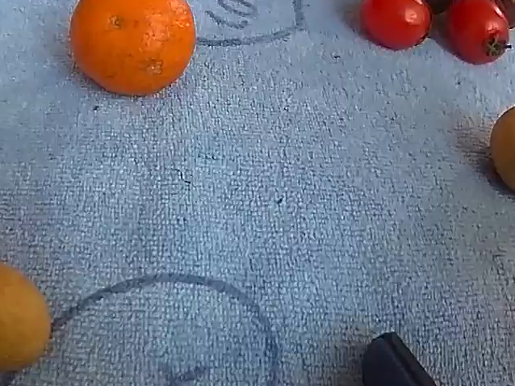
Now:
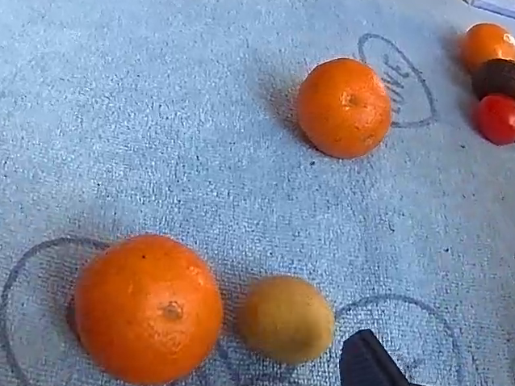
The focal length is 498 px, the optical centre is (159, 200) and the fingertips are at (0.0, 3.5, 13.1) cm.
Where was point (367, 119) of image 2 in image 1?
[143, 42]
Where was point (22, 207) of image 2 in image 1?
out of view
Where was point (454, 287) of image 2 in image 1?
[284, 254]
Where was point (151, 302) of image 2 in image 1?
out of view
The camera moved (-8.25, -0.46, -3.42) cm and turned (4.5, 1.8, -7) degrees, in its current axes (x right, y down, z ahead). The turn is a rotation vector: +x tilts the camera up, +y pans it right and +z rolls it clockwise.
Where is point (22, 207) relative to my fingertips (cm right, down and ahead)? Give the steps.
Same point in image 1: out of view, so can't triangulate
Estimated depth ~ 16.2 cm
Right of the camera = (x - centre x) * depth / focal length = (22 - 159) * 16.2 / 498 = -4.5 cm
Down from the camera = (y - centre y) * depth / focal length = (207 - 200) * 16.2 / 498 = 0.2 cm
From the fingertips = (right, down, depth) - fingertips = (-4.5, 0.2, 16.2) - (0.0, 3.5, 13.1) = (-4.5, -3.3, 3.1) cm
If I closed now, would that point be between the fingertips? no
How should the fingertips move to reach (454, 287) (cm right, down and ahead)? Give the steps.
Same point in image 1: (284, 254)
Lens distortion: too large to triangulate
Estimated depth ~ 15.7 cm
Right of the camera ~ 10.8 cm
Down from the camera ~ 3.2 cm
From the fingertips = (right, down, depth) - fingertips = (10.8, 3.2, 15.7) - (0.0, 3.5, 13.1) = (10.8, -0.3, 2.6) cm
If I closed now, would that point be between the fingertips? no
